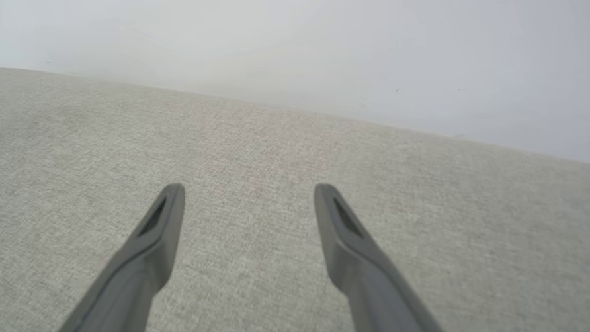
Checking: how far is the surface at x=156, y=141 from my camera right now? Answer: 24.6 centimeters
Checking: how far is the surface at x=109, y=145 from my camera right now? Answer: 23.7 centimeters
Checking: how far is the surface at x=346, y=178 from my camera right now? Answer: 22.2 centimeters
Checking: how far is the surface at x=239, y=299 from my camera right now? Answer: 14.3 centimeters
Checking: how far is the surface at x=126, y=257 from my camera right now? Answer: 7.1 centimeters
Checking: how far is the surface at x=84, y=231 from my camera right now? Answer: 16.5 centimeters
